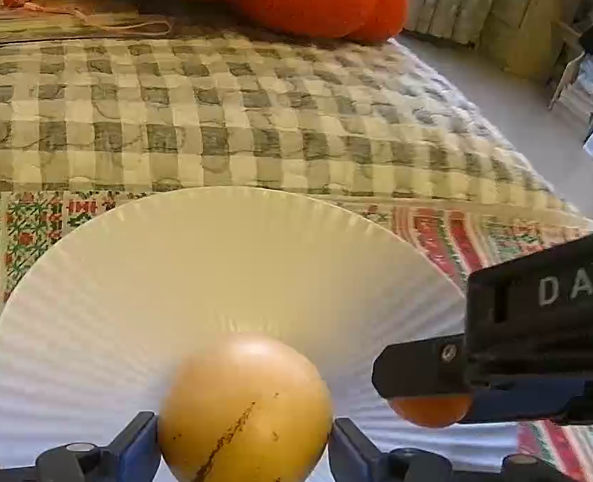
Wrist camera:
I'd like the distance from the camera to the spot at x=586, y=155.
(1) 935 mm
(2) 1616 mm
2
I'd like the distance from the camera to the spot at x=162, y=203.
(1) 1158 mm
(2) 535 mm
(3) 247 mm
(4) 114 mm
3
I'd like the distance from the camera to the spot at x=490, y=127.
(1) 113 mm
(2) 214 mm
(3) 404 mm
3
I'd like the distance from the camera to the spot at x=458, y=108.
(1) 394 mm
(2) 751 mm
1
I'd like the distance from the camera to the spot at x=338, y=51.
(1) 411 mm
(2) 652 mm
1
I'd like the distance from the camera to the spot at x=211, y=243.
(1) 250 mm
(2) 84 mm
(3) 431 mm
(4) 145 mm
1
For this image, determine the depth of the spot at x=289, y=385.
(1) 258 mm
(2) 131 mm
2
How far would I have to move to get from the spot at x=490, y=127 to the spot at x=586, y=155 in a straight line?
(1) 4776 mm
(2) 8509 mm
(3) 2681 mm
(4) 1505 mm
4
